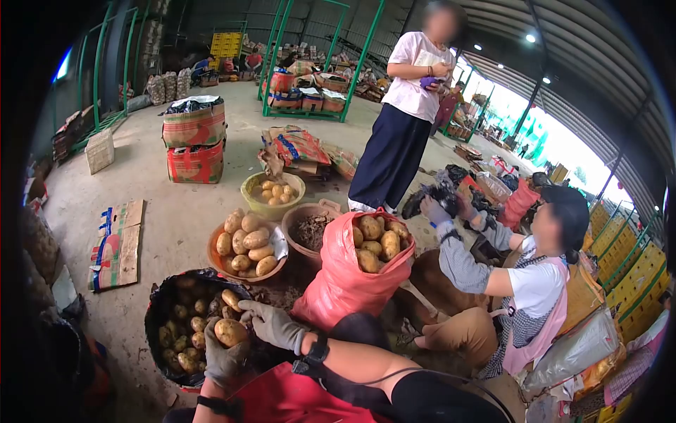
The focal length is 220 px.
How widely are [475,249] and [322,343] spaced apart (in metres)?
1.32

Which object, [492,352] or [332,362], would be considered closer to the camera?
[332,362]

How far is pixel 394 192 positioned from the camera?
1486 millimetres

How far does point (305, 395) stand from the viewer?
443 mm

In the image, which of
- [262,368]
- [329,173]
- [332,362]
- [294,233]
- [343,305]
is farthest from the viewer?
[329,173]

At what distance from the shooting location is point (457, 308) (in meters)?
1.14

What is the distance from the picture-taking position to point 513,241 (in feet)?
2.58

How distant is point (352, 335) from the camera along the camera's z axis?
0.45 metres

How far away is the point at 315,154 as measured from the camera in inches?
61.42

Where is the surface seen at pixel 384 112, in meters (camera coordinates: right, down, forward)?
(0.182, -0.618, 1.097)

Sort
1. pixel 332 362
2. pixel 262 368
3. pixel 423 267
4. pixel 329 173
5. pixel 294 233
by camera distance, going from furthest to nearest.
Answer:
pixel 329 173, pixel 423 267, pixel 294 233, pixel 262 368, pixel 332 362

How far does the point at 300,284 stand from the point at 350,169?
98.3 centimetres

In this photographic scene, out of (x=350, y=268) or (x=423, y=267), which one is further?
(x=423, y=267)

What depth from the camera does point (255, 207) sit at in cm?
117.7

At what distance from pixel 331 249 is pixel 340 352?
30.2cm

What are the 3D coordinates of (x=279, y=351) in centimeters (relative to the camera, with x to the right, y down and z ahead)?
(-27.3, 48.1, 67.2)

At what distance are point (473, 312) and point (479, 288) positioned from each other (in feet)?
0.30

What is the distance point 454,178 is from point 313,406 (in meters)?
2.78

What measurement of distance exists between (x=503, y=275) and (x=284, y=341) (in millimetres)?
606

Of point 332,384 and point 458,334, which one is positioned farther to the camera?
point 458,334

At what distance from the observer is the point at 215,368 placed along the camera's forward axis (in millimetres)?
288

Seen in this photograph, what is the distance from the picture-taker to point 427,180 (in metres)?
2.47

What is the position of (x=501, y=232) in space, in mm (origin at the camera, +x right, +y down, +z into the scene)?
(687, 42, 827)
